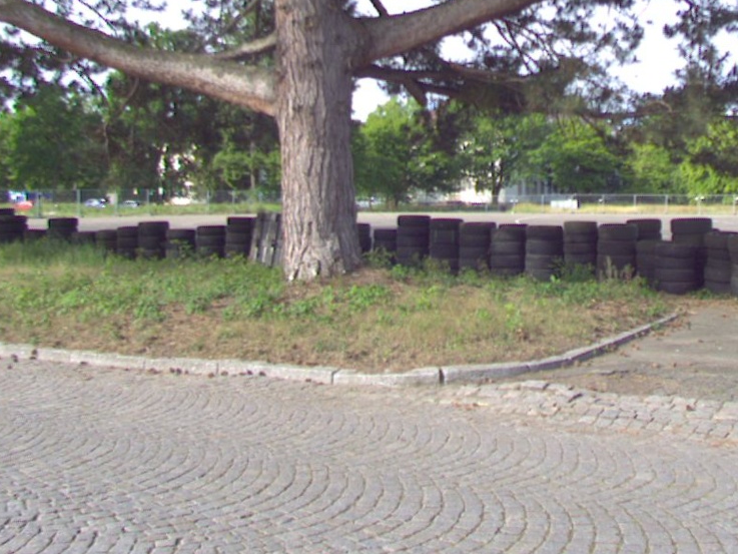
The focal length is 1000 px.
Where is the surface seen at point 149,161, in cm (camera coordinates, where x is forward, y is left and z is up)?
(1882, 400, 208)

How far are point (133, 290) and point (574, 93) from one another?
242 inches

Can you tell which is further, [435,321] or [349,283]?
[349,283]

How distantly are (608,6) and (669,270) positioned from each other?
16.5 ft

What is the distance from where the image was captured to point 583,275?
14706mm

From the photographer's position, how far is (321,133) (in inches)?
463

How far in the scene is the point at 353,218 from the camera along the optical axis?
12.2 meters

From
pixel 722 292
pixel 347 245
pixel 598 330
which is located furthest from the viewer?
pixel 722 292

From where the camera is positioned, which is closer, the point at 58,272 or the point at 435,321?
the point at 435,321

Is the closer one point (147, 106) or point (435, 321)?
point (435, 321)

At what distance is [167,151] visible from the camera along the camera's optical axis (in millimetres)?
18601

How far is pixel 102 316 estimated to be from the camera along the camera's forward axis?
1104 cm

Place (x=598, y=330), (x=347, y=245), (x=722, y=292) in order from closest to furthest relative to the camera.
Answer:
1. (x=598, y=330)
2. (x=347, y=245)
3. (x=722, y=292)

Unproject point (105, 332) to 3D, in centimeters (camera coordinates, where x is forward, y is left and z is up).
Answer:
(1043, 261, -52)

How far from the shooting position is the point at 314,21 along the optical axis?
11.6 m

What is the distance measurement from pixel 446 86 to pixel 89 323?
6.02 m

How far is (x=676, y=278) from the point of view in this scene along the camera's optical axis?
47.5 feet

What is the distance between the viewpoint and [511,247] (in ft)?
55.7

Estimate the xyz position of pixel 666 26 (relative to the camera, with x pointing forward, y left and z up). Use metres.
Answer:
(17.33, -5.38, 4.38)

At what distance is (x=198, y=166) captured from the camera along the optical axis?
1799cm

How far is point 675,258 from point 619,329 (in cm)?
472

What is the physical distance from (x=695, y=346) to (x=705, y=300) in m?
4.56

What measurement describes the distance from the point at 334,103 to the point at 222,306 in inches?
104
